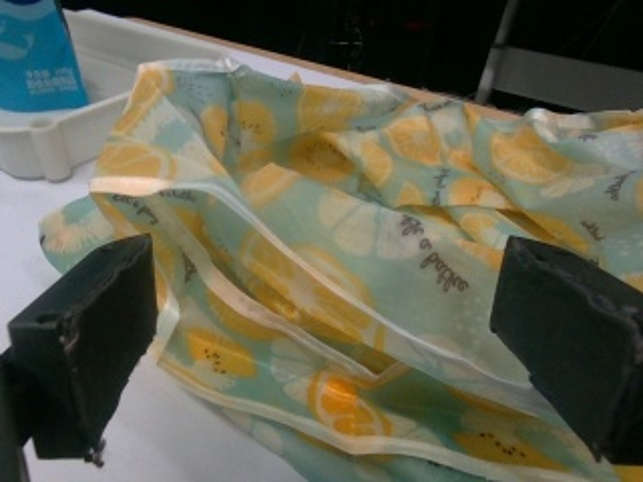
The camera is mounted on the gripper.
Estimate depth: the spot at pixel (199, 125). 17.2 centimeters.
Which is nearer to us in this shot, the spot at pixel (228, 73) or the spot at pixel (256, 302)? The spot at pixel (256, 302).
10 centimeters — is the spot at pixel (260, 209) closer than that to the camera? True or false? False.
